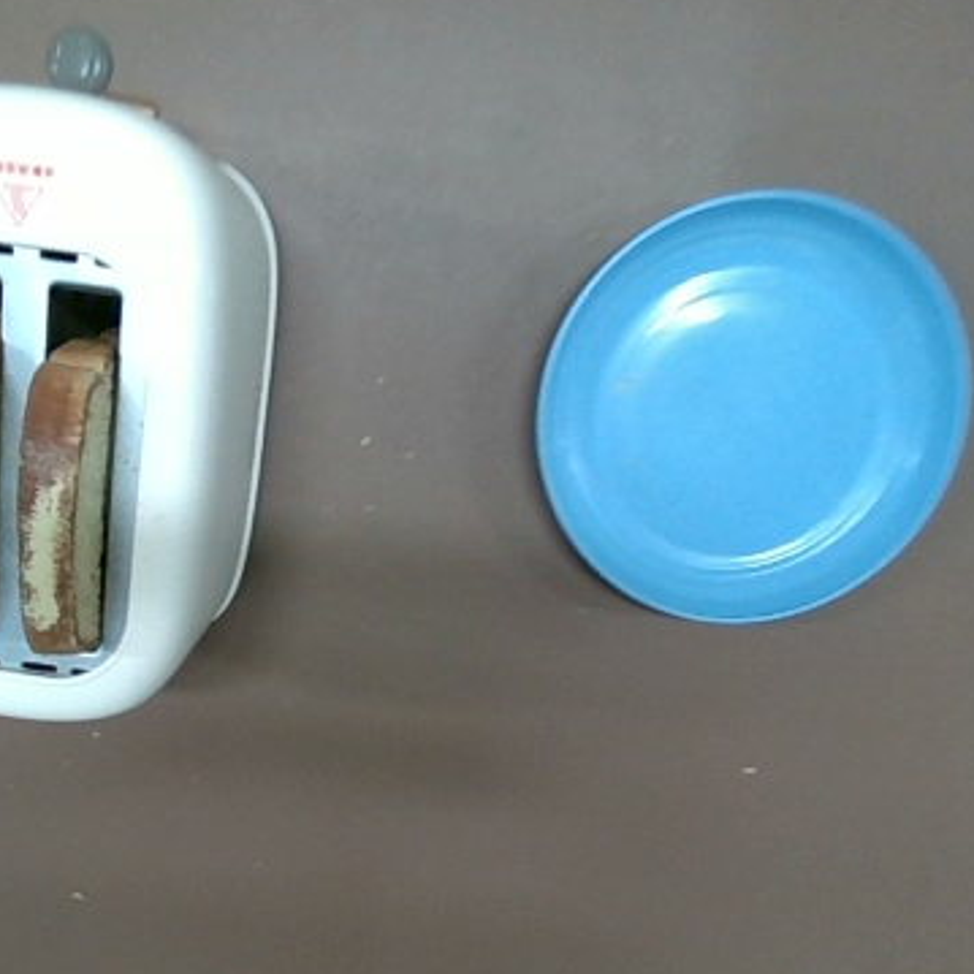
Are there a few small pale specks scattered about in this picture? Yes, there are.
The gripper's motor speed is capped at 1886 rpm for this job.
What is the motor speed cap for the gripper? 1886 rpm
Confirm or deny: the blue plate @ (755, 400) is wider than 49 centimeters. No
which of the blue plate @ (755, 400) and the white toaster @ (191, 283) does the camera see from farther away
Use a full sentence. When the blue plate @ (755, 400) and the white toaster @ (191, 283) are compared by camera distance, the farther is the blue plate.
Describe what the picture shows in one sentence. A white toaster with bread in its slot sits at the left edge of a brownish-grey surface, with an empty blue plate to its right.
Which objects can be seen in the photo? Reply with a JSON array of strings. ["toaster", "bread", "plate"]
